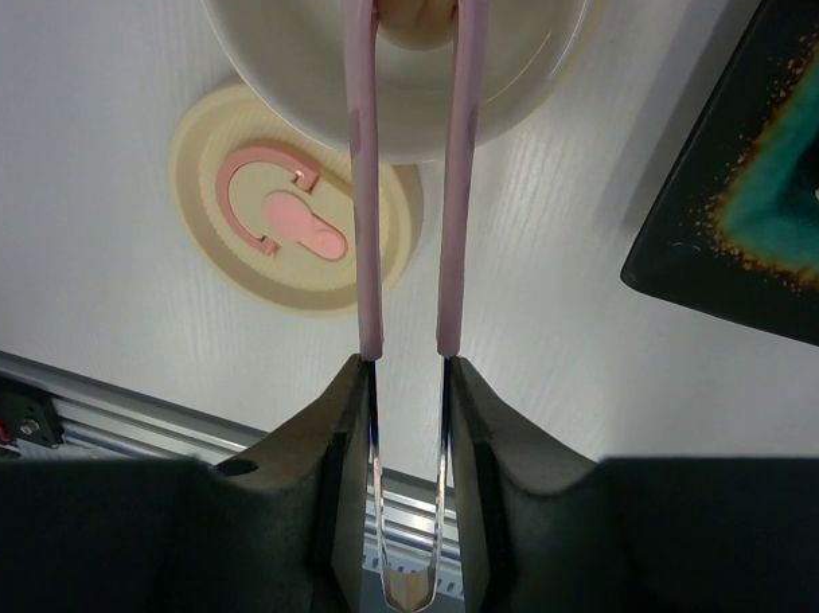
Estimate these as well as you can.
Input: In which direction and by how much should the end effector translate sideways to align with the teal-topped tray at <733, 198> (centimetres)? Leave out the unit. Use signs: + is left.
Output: -11.5
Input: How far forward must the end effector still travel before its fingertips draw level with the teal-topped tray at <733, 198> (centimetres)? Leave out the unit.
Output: 6.5
